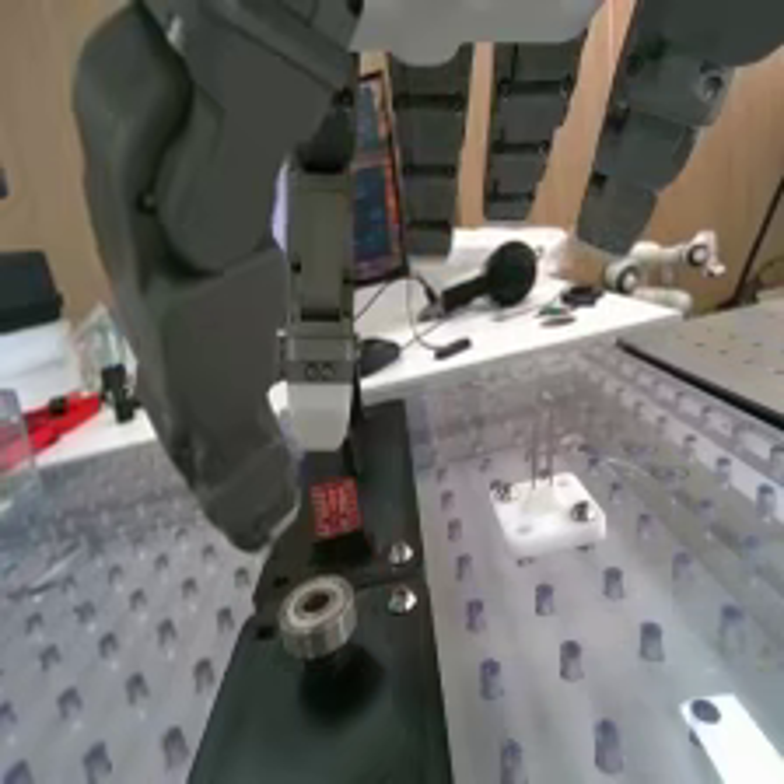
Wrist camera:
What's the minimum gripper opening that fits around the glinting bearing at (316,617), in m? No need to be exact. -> 0.02 m
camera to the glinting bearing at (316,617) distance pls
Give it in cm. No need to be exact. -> 14 cm
